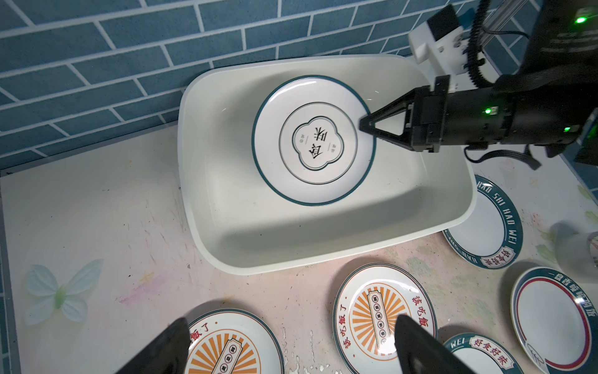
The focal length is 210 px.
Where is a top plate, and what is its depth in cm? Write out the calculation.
Position in the image: (312, 152)
Edges: (253, 154), (357, 130)
Span in pixels = √((357 - 253)² + (154 - 130)²) = 107 px
Real span ≈ 15.5 cm
Distance = focal length · real span / span in pixels = 210 · 15.5 / 107 = 30.4 cm
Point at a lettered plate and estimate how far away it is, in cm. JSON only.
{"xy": [486, 239], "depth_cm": 42.3}
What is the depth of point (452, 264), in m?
0.406
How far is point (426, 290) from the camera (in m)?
0.386
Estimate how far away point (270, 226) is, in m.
0.380
